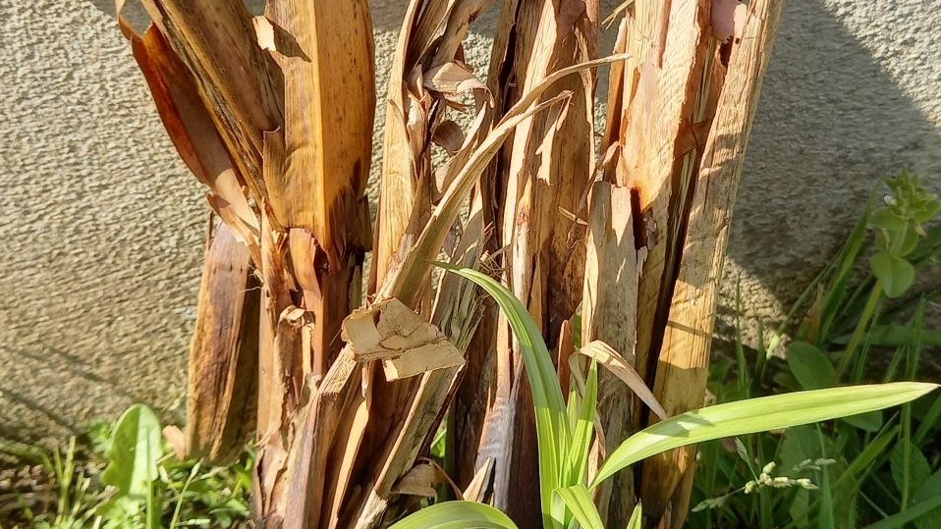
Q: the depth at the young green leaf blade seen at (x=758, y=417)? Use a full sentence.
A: Relative to the camera, the young green leaf blade seen at (x=758, y=417) sits at a depth of 34.5 cm.
